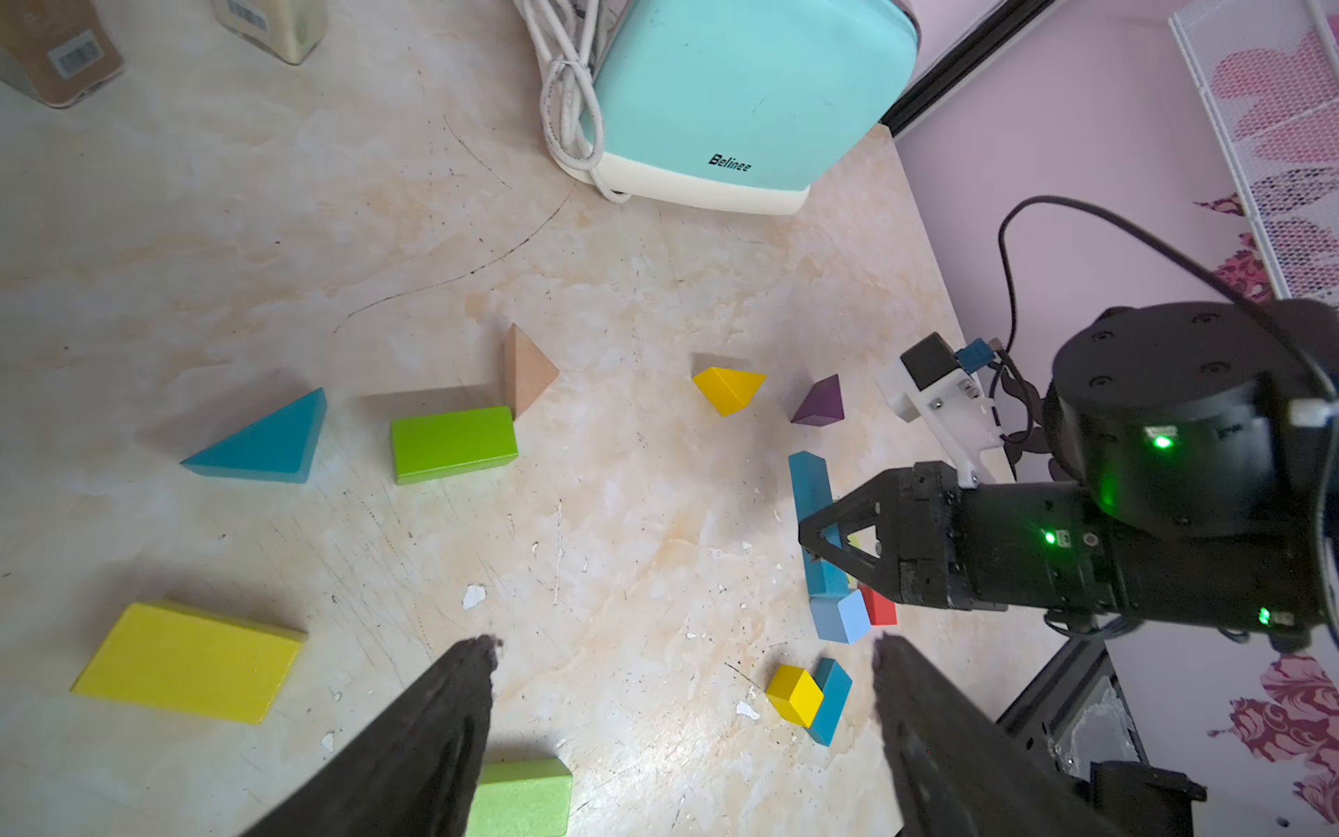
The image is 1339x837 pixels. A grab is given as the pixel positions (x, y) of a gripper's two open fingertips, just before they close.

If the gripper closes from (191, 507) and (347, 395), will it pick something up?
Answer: Yes

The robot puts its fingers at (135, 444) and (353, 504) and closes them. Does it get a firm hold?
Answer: Yes

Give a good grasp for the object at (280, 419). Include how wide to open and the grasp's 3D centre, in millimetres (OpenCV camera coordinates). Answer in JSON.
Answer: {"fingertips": [[249, 415], [317, 501]], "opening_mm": 50, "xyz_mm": [-191, 26, 228]}

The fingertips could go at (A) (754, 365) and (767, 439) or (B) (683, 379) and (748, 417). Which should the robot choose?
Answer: B

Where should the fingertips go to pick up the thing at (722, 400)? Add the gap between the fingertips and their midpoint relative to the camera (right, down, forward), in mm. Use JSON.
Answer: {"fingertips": [[683, 361], [755, 412]], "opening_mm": 78, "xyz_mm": [39, -11, 388]}

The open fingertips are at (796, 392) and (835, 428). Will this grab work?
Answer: Yes

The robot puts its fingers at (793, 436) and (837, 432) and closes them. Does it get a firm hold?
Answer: No

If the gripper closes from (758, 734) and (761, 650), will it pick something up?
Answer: No

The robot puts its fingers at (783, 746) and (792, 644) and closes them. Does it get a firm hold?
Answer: Yes

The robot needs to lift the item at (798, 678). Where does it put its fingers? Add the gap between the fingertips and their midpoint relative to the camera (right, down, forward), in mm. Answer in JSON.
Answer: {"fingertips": [[771, 723], [801, 665]], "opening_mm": 47, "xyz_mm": [83, 201, 344]}

